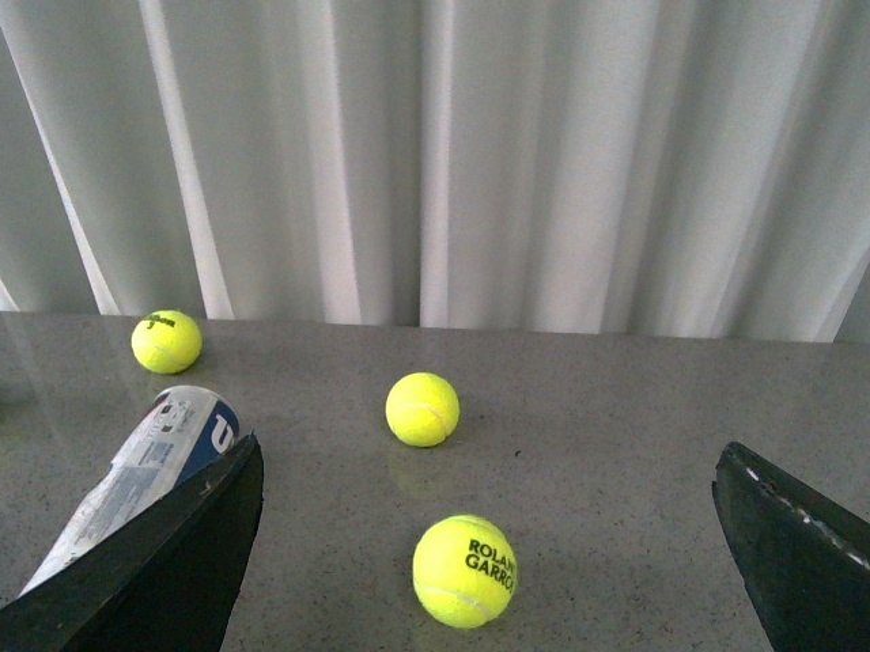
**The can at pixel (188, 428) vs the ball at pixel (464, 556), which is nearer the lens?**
the ball

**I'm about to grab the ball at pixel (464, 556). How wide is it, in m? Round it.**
0.07 metres

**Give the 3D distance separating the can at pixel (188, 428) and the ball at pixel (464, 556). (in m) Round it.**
0.24 metres

